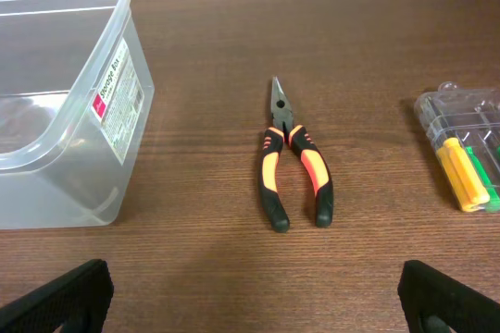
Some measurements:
What is the current distance between the fingertips and the container located at (492, 151)?
[A] 0.13 metres
[B] 0.25 metres
[C] 0.06 metres
[D] 0.03 metres
[B] 0.25 metres
How much farther forward along the gripper's axis is the white label than the fingertips?
[A] 0.08 metres
[B] 0.04 metres
[C] 0.15 metres
[D] 0.02 metres
[C] 0.15 metres
How far is it from the fingertips to the pliers?
[A] 0.32 metres
[B] 0.18 metres
[B] 0.18 metres
Q: lateral offset of the white label from the end effector's fingertips.
[A] 0.10 metres to the right
[B] 0.10 metres to the left
[B] 0.10 metres to the left
